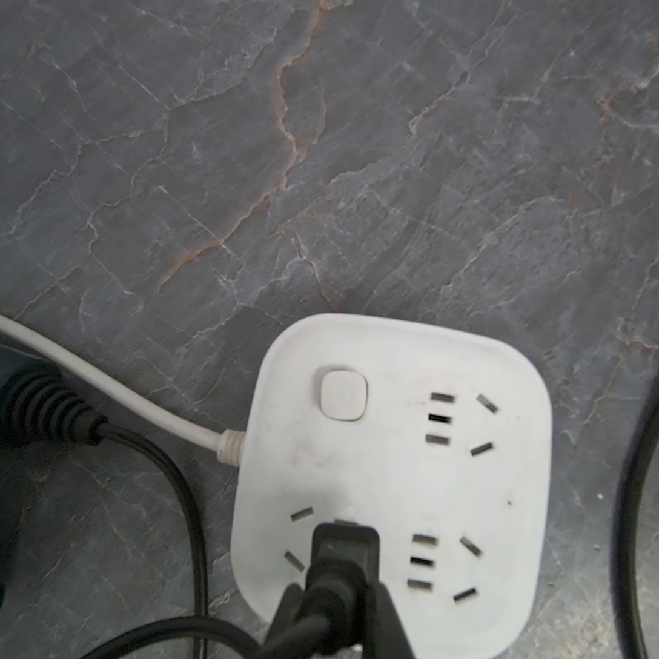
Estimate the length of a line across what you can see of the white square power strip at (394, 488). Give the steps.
Actual span ~ 9.7 cm
Opposite edges: (241, 466), (545, 510)
Apparent span = sqrt((545 - 241)**2 + (510 - 466)**2) = 307 px
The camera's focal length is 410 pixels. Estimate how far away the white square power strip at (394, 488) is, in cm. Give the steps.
Distance from the camera = focal length * actual span / apparent span = 410 * 9.7 / 307 = 13.0 cm
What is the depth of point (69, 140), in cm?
17.7
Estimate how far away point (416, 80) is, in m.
0.17
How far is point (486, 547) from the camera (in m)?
0.13
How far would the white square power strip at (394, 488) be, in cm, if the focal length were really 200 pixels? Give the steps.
Distance from the camera = focal length * actual span / apparent span = 200 * 9.7 / 307 = 6.3 cm
